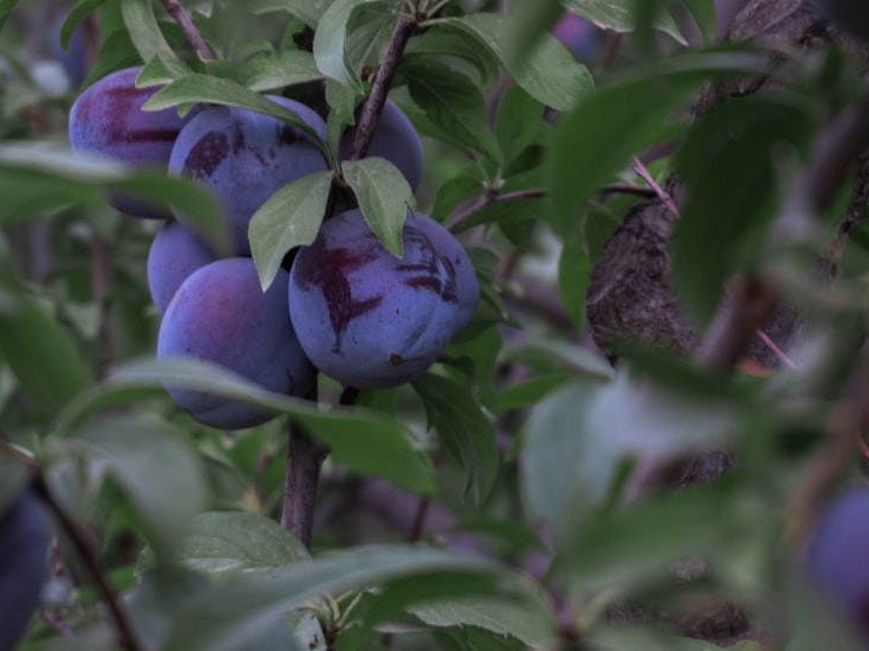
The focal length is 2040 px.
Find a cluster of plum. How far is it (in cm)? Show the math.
Position in the image: (323, 279)
Edge pixels: (76, 100), (429, 364)
Size in pixels = √((429 - 76)² + (364 - 100)²) = 441 px
Real size ≈ 11.4 cm
Depth = focal length × real size / size in pixels = 2040 × 11.4 / 441 = 52.7 cm
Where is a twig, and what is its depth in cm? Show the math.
Position in the image: (531, 195)
Edge pixels: (444, 225), (648, 188)
Size in pixels = √((648 - 444)² + (225 - 188)²) = 207 px
Real size ≈ 6.1 cm
Depth = focal length × real size / size in pixels = 2040 × 6.1 / 207 = 60.1 cm
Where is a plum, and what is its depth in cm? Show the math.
Position in the image: (381, 299)
Edge pixels: (294, 320), (475, 278)
Size in pixels = √((475 - 294)² + (320 - 278)²) = 186 px
Real size ≈ 4.7 cm
Depth = focal length × real size / size in pixels = 2040 × 4.7 / 186 = 51.5 cm
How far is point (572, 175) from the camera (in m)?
0.374
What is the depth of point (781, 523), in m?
0.322
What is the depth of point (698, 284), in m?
0.375
